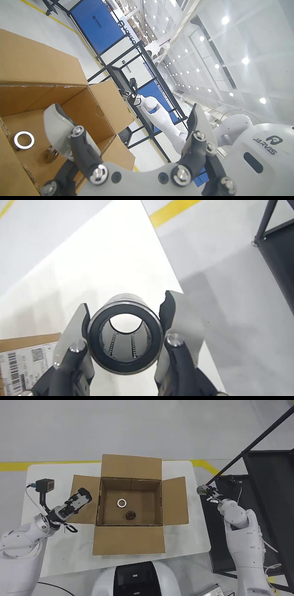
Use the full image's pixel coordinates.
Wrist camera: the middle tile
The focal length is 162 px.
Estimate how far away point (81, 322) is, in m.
0.104
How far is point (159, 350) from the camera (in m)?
0.098
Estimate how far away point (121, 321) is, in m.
0.302
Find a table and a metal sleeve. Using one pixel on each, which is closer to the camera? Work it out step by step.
Table: pixel (108, 245), depth ≈ 32.3 cm
Metal sleeve: pixel (125, 366), depth ≈ 10.5 cm
Compare the depths: 10.5 < 32.3
Answer: metal sleeve
